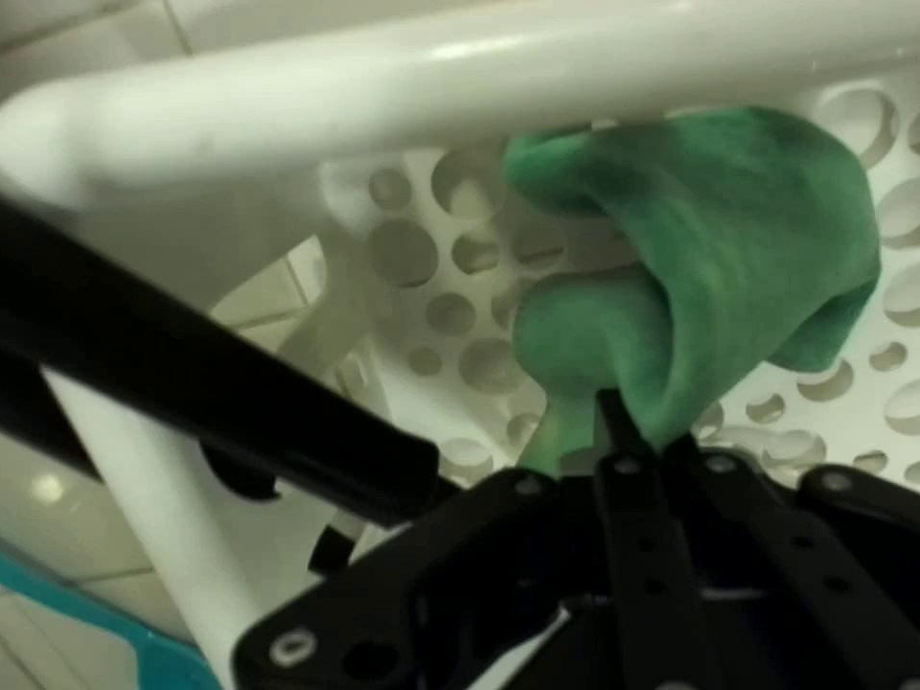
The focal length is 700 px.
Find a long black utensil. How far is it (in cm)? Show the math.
Position in the image: (182, 336)
Endpoints: (117, 400), (175, 299)
Apparent size = sqrt((175 - 117)**2 + (400 - 299)**2) = 116 px
Real size ~ 2.2 cm
Depth = focal length * real size / apparent size = 700 * 2.2 / 116 = 13.3 cm
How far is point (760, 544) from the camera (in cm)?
9.8
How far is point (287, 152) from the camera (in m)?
0.12
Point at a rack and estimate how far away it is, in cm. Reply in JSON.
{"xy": [373, 96], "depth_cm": 11.3}
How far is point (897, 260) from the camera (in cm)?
22.3
